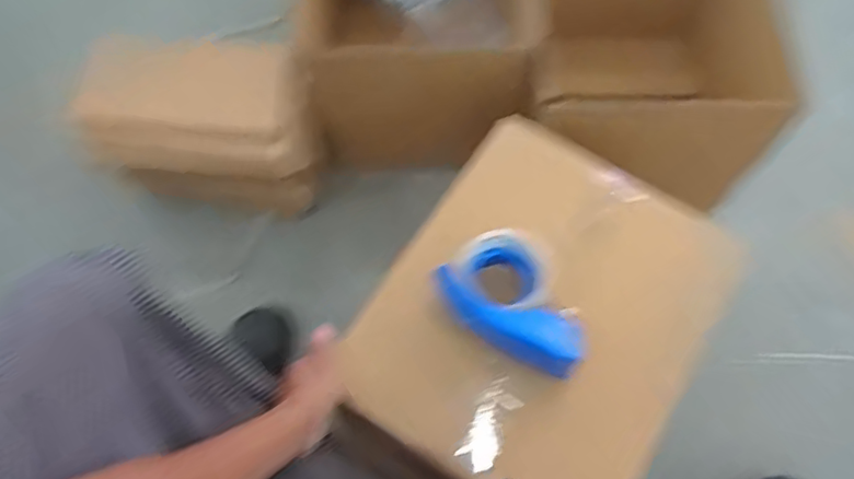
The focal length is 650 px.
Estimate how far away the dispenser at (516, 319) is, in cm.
67.5
